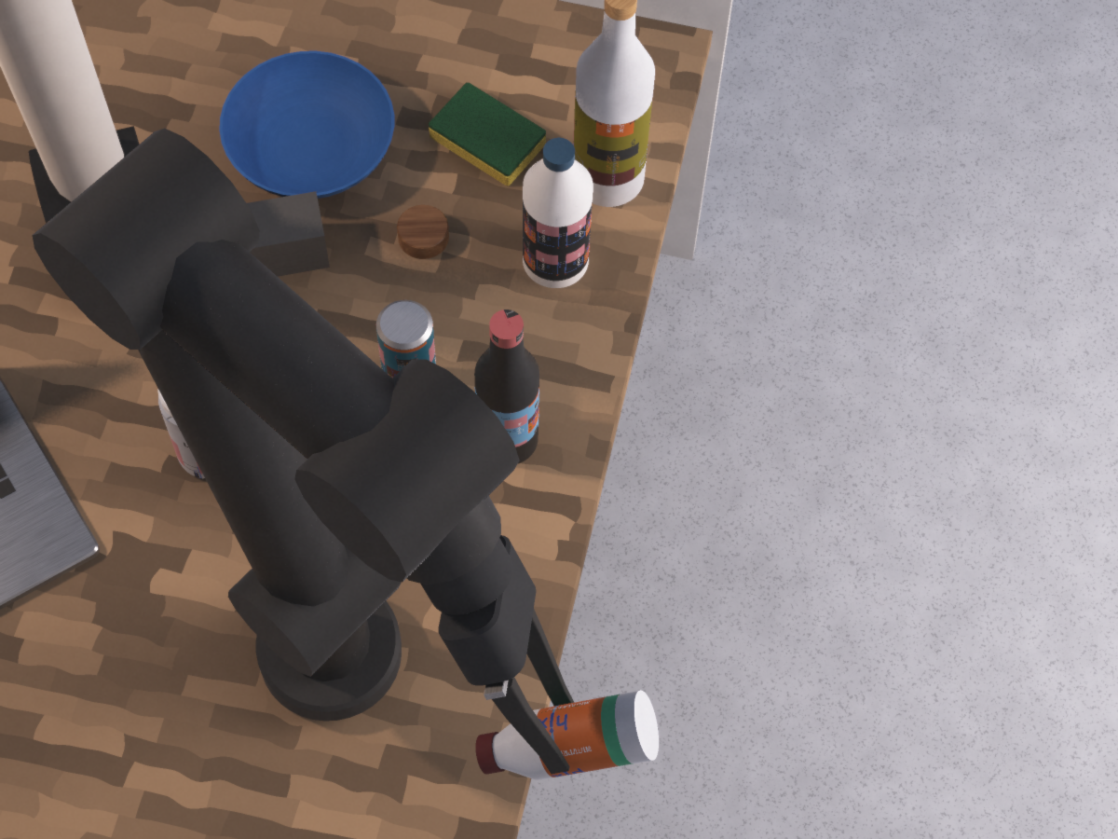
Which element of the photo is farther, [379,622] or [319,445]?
[379,622]

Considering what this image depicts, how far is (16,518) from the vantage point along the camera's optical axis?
6.356ft

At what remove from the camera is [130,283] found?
1.297m

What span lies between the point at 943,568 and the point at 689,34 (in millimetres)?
800

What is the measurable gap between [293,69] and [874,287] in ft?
3.183

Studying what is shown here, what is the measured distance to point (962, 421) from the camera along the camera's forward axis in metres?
2.692

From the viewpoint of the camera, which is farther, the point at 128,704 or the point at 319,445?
the point at 128,704

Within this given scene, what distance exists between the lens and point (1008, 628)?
2565mm

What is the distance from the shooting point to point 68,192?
73.42 inches

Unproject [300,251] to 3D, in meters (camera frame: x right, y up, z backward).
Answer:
(-0.259, 0.168, -2.039)

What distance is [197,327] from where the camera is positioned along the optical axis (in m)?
1.317

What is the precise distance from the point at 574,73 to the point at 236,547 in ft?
2.105

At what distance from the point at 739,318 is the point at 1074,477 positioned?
1.605ft

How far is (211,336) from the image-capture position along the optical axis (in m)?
1.316

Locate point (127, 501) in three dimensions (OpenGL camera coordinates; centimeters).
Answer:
(-41.6, -7.9, -196.0)

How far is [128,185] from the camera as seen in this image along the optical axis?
51.66 inches
